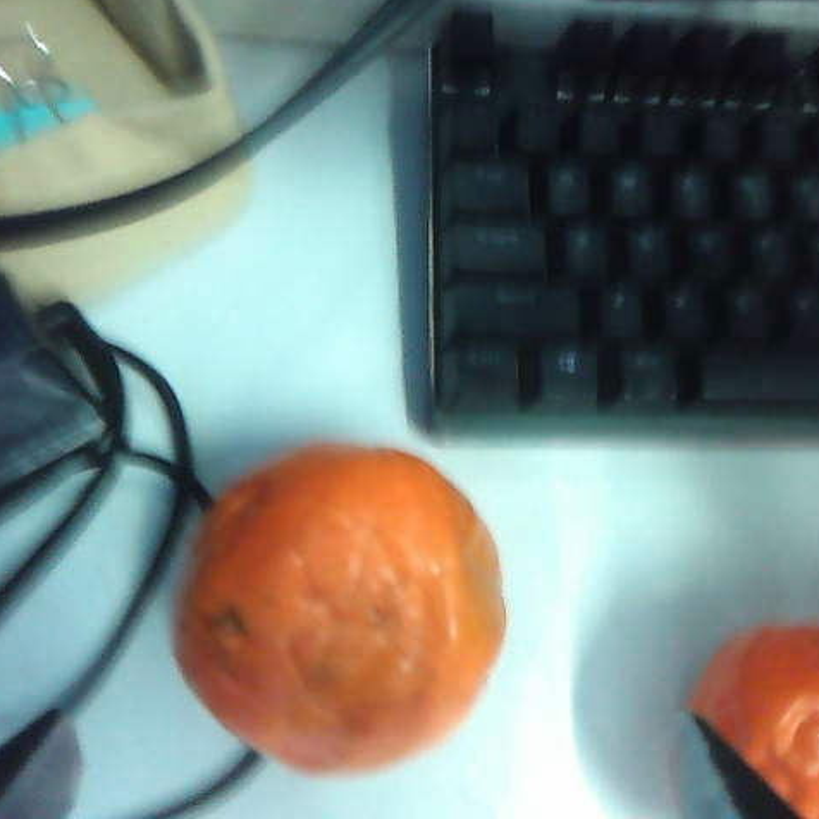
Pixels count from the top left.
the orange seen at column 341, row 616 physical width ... 0.073 m
